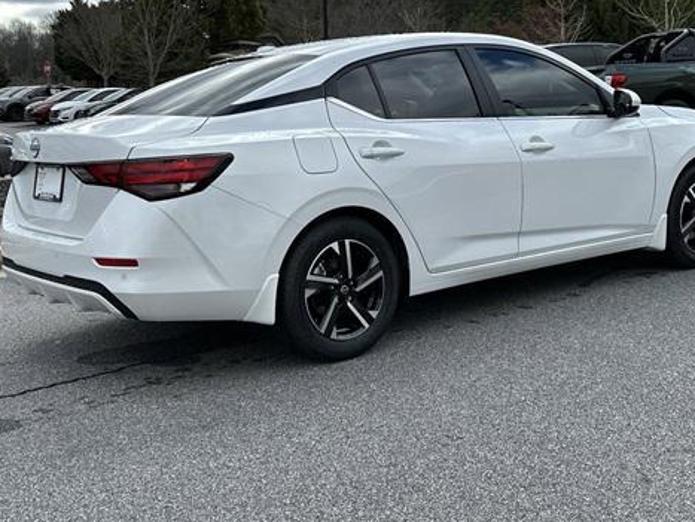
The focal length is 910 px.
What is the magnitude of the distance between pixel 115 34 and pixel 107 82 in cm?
394

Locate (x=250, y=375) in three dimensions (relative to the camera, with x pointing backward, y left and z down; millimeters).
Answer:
(-4339, 462, 546)

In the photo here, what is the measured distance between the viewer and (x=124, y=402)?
4.03 metres

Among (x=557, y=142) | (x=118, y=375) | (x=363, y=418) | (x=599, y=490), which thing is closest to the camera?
(x=599, y=490)

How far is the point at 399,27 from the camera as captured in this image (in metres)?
39.9

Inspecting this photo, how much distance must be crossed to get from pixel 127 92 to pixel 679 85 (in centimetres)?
1670

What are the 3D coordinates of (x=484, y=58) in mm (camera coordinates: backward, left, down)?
(-5111, -772, -1142)

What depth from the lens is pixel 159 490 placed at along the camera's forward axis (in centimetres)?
314

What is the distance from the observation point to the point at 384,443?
347cm

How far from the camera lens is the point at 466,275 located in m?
4.90

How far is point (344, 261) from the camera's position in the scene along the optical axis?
4430mm

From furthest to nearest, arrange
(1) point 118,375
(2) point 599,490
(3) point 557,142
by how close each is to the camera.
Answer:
1. (3) point 557,142
2. (1) point 118,375
3. (2) point 599,490

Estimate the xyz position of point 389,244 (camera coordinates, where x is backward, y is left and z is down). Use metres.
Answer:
(-4.58, -0.21, -0.08)

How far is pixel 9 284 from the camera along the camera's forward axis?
6575 mm

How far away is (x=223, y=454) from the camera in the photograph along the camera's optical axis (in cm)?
342

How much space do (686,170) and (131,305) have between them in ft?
12.7

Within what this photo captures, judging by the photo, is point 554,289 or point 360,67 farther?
point 554,289

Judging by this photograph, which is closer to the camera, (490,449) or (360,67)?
(490,449)

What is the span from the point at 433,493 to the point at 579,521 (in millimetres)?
485

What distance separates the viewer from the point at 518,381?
4102 millimetres

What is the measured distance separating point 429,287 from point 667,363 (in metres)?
1.22

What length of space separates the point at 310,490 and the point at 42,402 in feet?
5.16

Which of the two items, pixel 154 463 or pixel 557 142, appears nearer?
pixel 154 463
